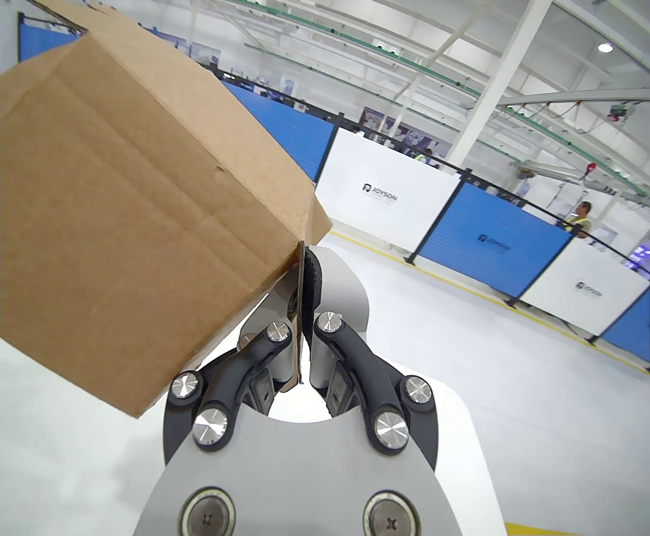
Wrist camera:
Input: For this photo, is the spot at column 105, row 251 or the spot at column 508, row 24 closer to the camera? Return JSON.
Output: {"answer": "spot at column 105, row 251"}
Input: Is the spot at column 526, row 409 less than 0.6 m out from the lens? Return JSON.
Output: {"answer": false}
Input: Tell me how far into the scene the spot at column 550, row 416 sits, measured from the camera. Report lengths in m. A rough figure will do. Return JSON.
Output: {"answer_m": 1.5}
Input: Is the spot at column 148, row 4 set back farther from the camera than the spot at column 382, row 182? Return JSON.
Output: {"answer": true}
